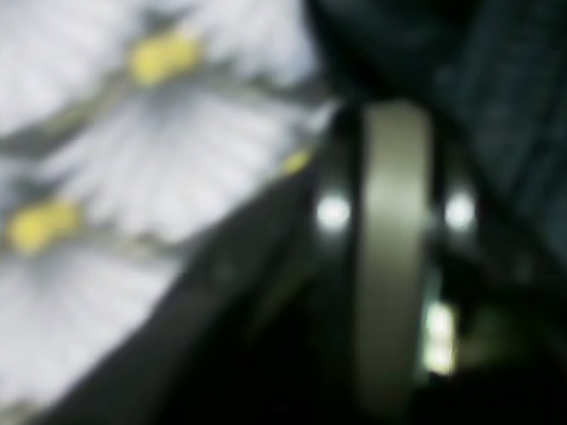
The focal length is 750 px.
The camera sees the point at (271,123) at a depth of 11 centimeters.
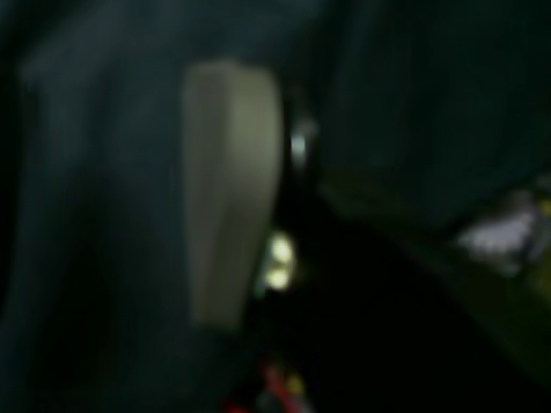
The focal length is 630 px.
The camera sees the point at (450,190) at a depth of 22 centimeters.
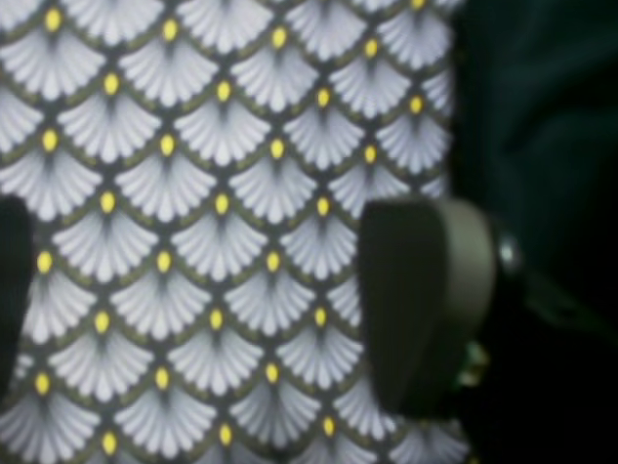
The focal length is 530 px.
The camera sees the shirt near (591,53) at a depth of 21 centimeters.
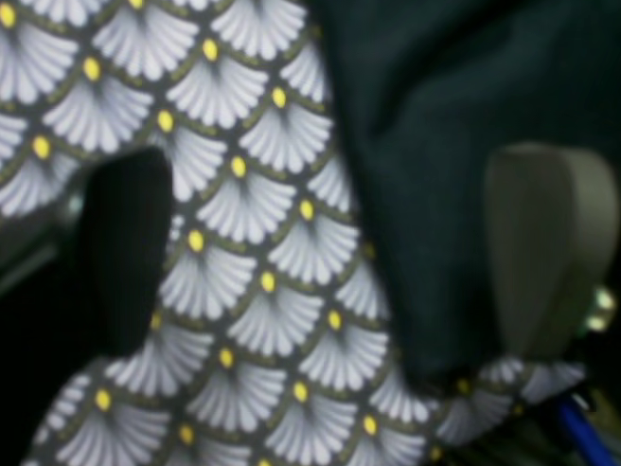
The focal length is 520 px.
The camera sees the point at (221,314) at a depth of 17 centimeters.
